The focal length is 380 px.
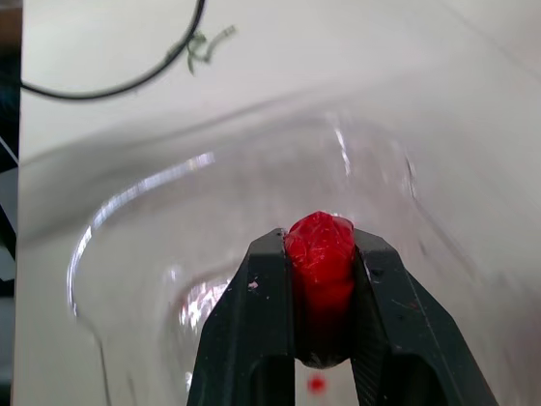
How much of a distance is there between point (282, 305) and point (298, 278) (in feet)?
0.04

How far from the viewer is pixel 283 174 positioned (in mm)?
259

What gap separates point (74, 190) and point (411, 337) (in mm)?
279

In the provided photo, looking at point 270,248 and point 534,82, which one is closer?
point 270,248

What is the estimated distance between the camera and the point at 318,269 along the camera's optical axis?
0.07m

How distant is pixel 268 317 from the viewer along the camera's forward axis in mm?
62

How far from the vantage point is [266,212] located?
24.4 cm

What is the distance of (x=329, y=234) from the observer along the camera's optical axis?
0.08 m

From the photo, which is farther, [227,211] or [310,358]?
[227,211]

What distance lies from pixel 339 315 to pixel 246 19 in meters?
0.36

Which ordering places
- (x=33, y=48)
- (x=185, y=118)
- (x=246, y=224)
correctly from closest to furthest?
(x=246, y=224) < (x=185, y=118) < (x=33, y=48)

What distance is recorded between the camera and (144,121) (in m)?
0.31

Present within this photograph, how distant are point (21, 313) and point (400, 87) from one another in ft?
0.99

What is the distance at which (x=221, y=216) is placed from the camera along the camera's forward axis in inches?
9.75

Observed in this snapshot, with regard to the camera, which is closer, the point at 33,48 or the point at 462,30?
the point at 462,30

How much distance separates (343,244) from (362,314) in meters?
0.01

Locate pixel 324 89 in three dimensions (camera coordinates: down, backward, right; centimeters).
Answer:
(-8.9, -30.0, 4.2)

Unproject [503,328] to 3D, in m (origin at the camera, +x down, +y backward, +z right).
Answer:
(0.062, -0.182, 0.115)

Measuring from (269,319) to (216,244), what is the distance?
178 millimetres

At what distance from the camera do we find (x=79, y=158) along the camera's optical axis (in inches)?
11.84

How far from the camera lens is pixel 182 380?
0.20 m

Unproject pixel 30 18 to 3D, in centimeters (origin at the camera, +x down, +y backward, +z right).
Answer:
(-20.7, -43.4, -27.1)

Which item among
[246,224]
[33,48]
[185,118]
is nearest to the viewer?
[246,224]
